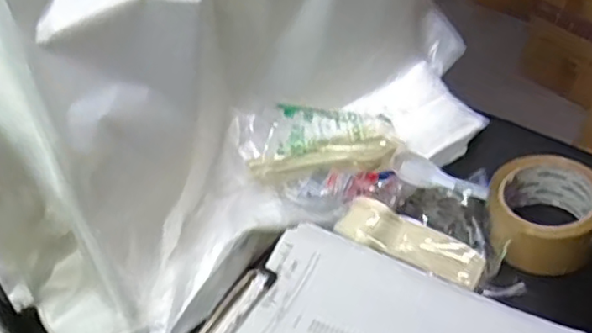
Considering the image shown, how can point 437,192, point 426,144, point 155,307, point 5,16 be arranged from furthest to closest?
point 426,144, point 437,192, point 155,307, point 5,16

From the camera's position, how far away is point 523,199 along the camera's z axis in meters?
0.574

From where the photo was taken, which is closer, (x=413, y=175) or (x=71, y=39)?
(x=71, y=39)

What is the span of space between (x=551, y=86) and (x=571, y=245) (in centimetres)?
110.6

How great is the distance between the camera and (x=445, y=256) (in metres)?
0.537

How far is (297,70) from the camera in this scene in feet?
2.267

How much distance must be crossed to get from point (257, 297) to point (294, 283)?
33mm

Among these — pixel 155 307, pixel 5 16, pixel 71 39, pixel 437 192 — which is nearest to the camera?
pixel 5 16

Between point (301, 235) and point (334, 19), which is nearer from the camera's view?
point (301, 235)

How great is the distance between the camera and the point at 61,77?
0.439 metres

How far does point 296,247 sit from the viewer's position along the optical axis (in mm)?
547

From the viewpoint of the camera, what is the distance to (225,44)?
1.964ft

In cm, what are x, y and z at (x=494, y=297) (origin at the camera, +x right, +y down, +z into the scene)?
(16.6, 11.0, 50.4)

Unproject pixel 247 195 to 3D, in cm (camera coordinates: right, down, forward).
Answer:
(-4.7, 2.9, 61.6)

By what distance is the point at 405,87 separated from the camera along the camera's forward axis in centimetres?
72.0

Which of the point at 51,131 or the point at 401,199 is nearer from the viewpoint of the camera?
the point at 51,131

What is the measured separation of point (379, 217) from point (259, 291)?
132 millimetres

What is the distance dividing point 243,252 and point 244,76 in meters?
0.186

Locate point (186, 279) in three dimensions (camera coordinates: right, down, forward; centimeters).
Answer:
(-9.4, 9.8, 54.6)

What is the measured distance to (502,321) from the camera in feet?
1.563

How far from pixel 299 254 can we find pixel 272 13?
0.834 feet

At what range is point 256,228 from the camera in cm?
56.6

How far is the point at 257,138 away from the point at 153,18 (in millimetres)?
182
